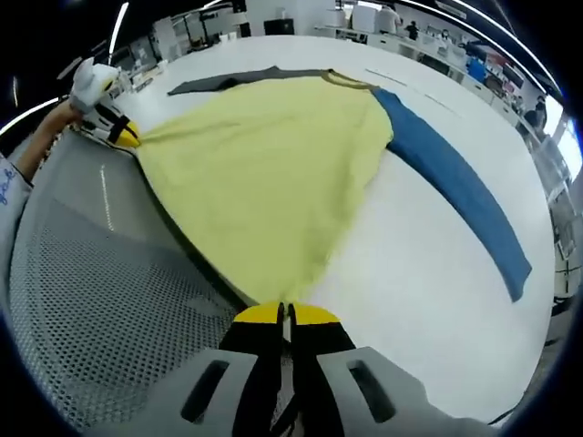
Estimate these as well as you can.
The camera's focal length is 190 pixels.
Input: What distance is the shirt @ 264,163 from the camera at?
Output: Roughly 206 mm
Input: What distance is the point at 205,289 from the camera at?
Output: Roughly 155 mm
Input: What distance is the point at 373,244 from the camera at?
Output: Roughly 156 mm
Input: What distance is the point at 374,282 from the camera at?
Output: Roughly 140 mm
